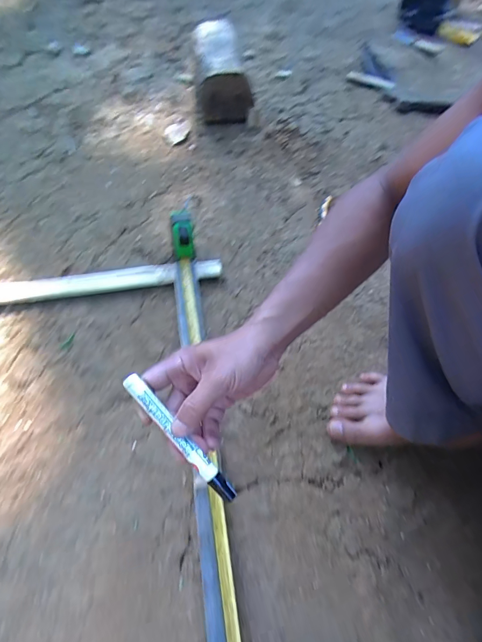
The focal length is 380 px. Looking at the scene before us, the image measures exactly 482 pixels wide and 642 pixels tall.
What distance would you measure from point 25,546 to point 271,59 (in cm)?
134.0

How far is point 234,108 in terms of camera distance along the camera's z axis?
912 mm

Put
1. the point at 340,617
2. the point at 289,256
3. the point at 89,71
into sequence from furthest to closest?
the point at 89,71
the point at 289,256
the point at 340,617

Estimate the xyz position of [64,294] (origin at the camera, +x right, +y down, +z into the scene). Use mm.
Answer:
(-294, -44, 630)

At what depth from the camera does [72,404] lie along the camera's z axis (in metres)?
0.557

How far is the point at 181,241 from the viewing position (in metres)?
0.635

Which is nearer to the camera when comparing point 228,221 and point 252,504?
point 252,504

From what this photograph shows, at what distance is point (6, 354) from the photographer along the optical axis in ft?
1.930

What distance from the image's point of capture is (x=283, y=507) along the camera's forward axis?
1.625 feet

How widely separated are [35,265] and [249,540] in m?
0.571

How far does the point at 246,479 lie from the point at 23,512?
28.6 centimetres

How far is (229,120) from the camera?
0.925 meters

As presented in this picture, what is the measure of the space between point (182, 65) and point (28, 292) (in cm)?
80.1

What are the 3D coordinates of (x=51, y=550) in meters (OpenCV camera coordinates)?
(-0.230, 0.279, 0.459)

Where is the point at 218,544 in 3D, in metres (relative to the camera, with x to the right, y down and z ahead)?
(-0.027, 0.261, 0.439)

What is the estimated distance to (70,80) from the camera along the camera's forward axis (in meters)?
1.056

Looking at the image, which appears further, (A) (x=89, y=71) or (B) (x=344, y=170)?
(A) (x=89, y=71)

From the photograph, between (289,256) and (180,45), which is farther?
(180,45)

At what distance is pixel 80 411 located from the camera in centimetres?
55.2

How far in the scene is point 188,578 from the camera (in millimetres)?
456

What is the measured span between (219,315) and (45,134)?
0.665 metres

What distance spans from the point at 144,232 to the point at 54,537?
0.513 meters

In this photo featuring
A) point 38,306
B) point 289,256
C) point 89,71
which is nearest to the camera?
point 38,306
